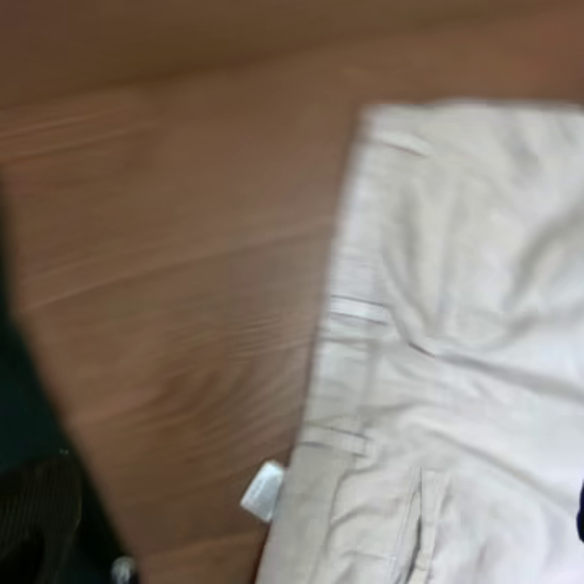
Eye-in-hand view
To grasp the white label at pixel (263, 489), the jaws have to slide left.
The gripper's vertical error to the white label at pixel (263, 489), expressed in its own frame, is 237 millimetres down.
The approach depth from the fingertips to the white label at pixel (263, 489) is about 223 millimetres.
